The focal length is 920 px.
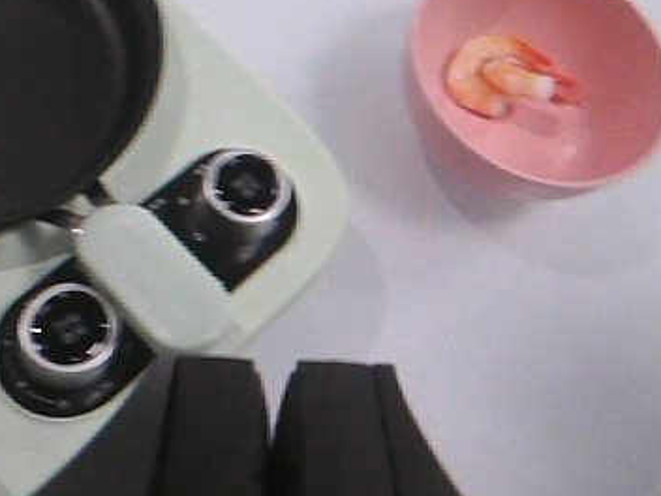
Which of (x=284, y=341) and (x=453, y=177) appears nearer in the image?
(x=284, y=341)

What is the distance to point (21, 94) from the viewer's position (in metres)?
0.359

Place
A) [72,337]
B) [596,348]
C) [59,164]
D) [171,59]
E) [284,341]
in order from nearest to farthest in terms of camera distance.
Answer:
[72,337]
[59,164]
[171,59]
[284,341]
[596,348]

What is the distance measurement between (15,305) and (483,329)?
221 mm

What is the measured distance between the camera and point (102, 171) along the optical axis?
1.092ft

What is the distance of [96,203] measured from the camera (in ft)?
1.104

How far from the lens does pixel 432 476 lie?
9.3 cm

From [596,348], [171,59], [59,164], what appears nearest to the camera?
[59,164]

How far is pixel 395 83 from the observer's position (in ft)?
1.589

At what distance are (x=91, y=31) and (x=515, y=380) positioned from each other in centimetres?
24.7

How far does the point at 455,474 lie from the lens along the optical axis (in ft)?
1.343

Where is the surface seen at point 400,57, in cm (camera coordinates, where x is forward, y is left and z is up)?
(49.2, -3.8, 10.2)

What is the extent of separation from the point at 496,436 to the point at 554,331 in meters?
0.063

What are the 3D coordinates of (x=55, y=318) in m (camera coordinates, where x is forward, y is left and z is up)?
(0.302, 0.091, -0.023)

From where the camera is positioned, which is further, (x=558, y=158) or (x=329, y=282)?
(x=558, y=158)

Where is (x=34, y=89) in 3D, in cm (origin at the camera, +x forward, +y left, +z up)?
(36.2, 11.9, 6.4)

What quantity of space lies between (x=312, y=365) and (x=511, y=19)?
0.404m

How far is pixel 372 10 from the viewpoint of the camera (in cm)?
50.0

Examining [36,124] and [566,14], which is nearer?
[36,124]

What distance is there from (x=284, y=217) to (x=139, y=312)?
0.295 feet

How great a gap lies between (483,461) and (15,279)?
218 mm

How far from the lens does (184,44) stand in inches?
15.21

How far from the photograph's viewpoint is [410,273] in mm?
443
